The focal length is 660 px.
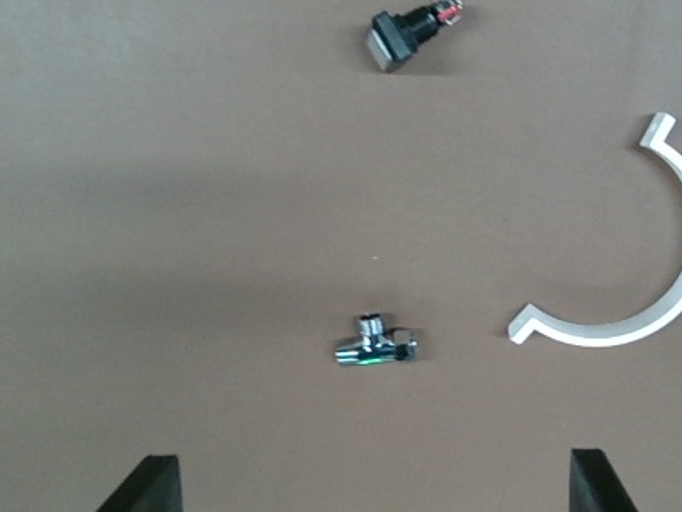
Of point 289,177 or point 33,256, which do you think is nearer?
point 289,177

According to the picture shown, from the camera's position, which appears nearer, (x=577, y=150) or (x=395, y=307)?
(x=577, y=150)

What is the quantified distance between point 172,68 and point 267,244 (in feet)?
0.472

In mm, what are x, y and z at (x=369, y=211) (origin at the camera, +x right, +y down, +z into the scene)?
(22, -33, 487)

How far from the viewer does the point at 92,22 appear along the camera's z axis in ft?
1.593

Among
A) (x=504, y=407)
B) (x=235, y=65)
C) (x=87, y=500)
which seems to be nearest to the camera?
(x=235, y=65)

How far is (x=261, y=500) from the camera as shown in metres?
0.559

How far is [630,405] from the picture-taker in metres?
0.492

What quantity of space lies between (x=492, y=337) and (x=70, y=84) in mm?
364

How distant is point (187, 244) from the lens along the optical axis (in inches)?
20.29

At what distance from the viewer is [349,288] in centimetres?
50.4

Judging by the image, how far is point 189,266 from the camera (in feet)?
1.704

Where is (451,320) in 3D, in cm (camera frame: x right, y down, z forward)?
(8.4, 4.9, 49.8)

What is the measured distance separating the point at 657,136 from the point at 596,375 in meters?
0.186

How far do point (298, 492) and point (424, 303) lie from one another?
191 millimetres

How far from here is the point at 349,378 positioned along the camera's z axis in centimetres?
52.2

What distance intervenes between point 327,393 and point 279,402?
0.039m

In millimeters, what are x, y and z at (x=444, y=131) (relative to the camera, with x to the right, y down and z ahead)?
(75, -89, 465)

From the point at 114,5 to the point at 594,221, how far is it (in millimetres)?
378

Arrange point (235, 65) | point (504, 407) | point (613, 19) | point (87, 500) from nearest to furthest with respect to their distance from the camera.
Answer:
1. point (613, 19)
2. point (235, 65)
3. point (504, 407)
4. point (87, 500)

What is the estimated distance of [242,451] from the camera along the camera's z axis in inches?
21.69

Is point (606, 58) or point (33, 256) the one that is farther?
point (33, 256)

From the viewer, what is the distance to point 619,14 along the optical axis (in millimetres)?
426
